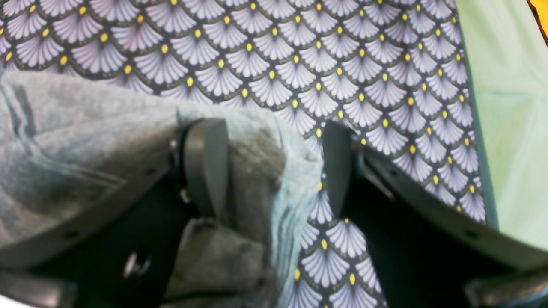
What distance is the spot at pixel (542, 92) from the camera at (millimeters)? 248 millimeters
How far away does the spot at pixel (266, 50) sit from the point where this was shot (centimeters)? 18 centimeters
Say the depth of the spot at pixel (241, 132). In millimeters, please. 125 millimeters
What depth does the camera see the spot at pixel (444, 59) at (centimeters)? 22 centimeters
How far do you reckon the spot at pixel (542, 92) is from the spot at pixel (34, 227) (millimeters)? 428 millimeters
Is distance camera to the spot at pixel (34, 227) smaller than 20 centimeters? yes
